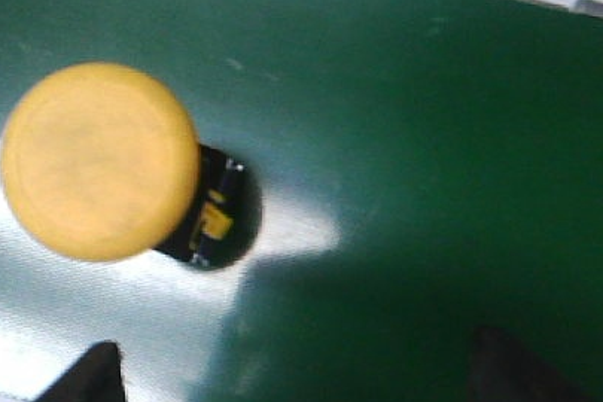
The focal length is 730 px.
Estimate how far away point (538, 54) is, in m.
0.21
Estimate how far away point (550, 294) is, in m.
0.21
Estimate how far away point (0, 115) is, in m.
0.21
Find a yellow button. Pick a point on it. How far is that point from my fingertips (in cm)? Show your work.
Where the fingertips would meet: at (308, 392), depth ≈ 11.7 cm
Yellow button: at (101, 142), depth ≈ 12.9 cm
Ahead = object depth - fingertip depth = 12.9 - 11.7 = 1.2 cm
Right of the fingertips ≈ -3.6 cm
Down from the fingertips ≈ -4.1 cm
Total distance = sqrt(ahead^2 + right^2 + down^2) = sqrt(1.2^2 + (-3.6)^2 + (-4.1)^2) = 5.6 cm
